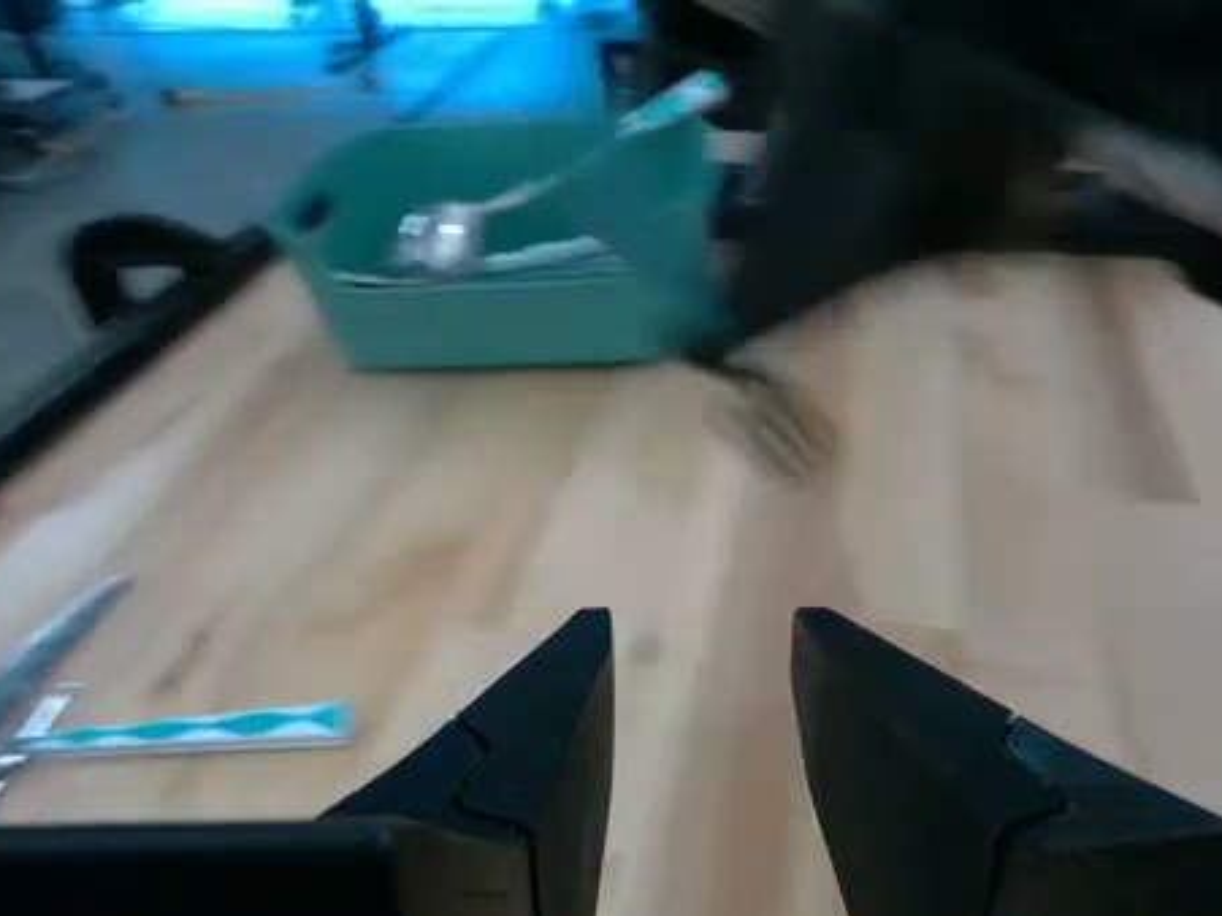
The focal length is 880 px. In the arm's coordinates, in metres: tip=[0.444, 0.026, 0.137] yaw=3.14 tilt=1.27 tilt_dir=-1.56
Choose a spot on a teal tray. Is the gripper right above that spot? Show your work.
Teal tray: at (594, 321)
Going straight down, the gripper lands: below the image
Offset right in the image ≈ -0.027 m
Offset up in the image ≈ 0.288 m
Image right, in the arm's axes = (cos(yaw), sin(yaw)) = (cos(3.14), sin(3.14)) = (-1.000, 0.002)
Image up, in the arm's axes = (-sin(yaw), cos(yaw)) = (-0.002, -1.000)
Move = offset right × image right + offset up × image up = -0.027 × (-1.000, 0.002) + 0.288 × (-0.002, -1.000) = (0.026, -0.288) m
New position = tip + move = (0.444, 0.026) + (0.026, -0.288) = (0.470, -0.262) m
Length of the move = √(0.026² + (-0.288)²) = 0.289 m
Lined up (within 0.02 m)? 0.289 ≥ 0.02, so no
